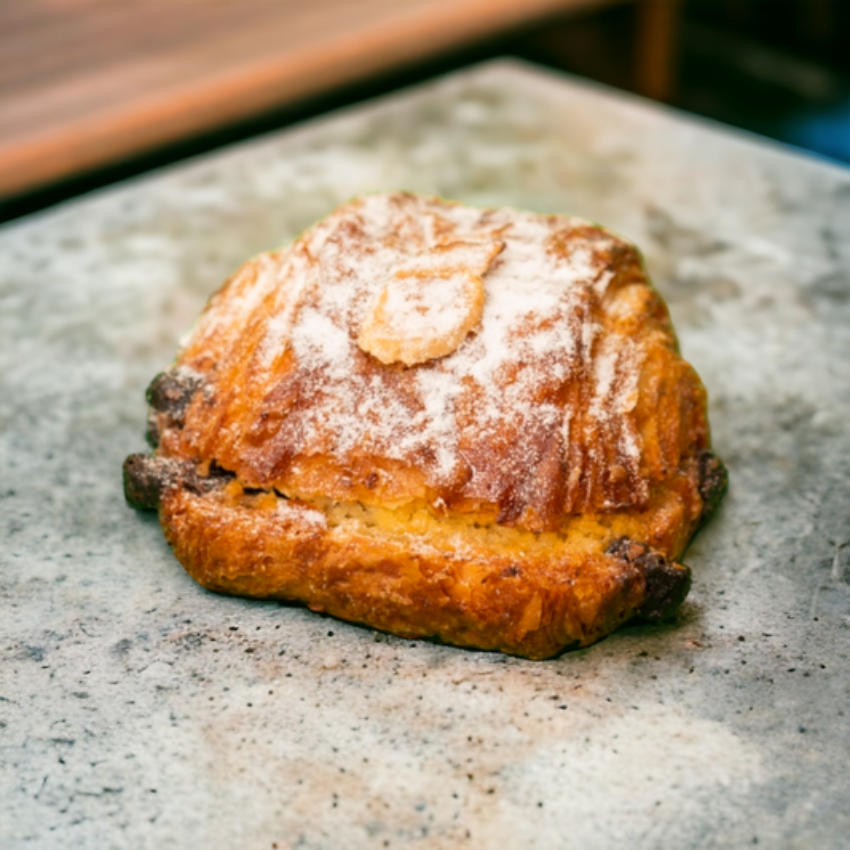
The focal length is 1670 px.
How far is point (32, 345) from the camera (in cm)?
40.8
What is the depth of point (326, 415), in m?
0.33
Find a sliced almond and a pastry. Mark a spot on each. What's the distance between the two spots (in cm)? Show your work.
Sliced almond: pixel (429, 305), depth ~ 32.9 cm
Pastry: pixel (436, 428), depth ~ 32.1 cm
Gap across the image ~ 2.4 cm
Depth gap = 32.9 - 32.1 = 0.8 cm
Straight-line distance = sqrt(gap across the image**2 + depth gap**2) = sqrt(2.4**2 + 0.8**2) = 2.5 cm
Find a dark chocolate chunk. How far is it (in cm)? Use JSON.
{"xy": [165, 479], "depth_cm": 33.8}
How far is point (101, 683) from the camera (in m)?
0.31
